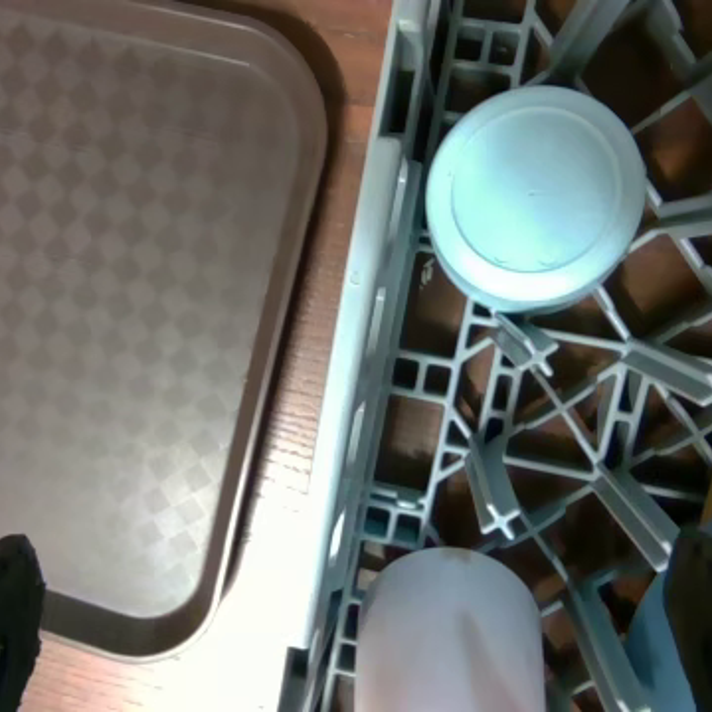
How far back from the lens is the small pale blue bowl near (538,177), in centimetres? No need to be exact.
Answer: That's 17 cm.
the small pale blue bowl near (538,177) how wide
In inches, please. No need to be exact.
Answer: Approximately 2 in.
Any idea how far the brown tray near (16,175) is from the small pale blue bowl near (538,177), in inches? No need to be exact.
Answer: I get 10 in.
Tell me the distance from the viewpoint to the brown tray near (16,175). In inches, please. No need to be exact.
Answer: 12 in from the camera.
